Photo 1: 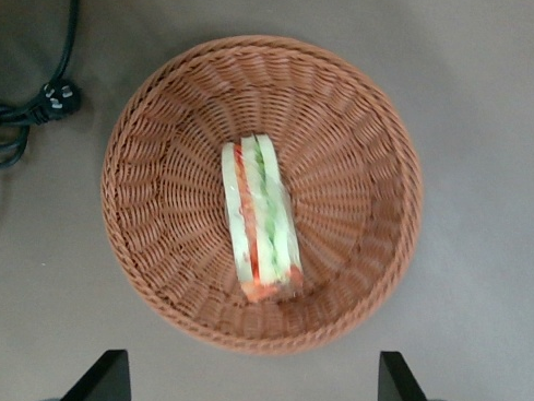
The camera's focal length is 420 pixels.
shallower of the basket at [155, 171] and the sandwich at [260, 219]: the sandwich
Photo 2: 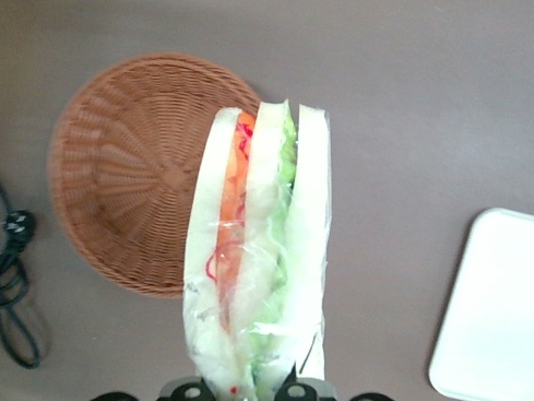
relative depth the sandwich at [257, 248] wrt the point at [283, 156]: -2.7cm
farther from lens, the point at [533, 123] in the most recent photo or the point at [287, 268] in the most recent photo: the point at [533, 123] in the most recent photo
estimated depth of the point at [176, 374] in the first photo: 48.5cm
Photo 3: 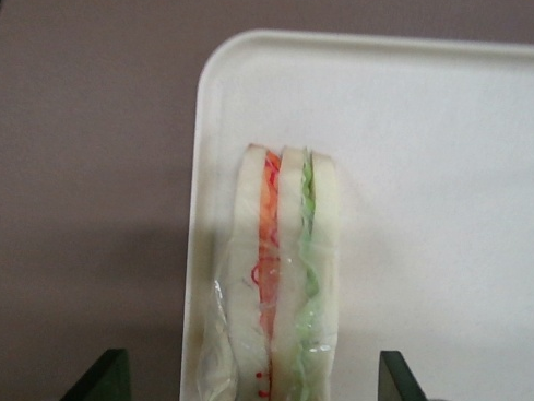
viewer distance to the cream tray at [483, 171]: 21.8cm
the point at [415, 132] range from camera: 22.2cm
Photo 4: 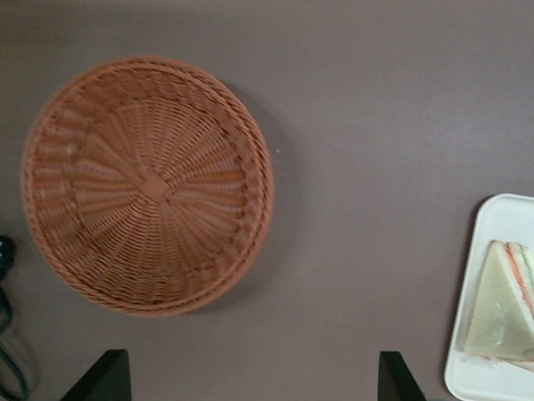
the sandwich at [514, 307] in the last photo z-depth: 50.0cm
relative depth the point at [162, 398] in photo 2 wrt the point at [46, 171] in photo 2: -46.8cm
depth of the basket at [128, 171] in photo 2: 56.3cm
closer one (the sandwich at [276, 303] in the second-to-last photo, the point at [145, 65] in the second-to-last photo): the sandwich at [276, 303] in the second-to-last photo
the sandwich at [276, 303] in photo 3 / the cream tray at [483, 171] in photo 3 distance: 13.0cm
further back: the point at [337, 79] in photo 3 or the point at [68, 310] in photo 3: the point at [68, 310] in photo 3
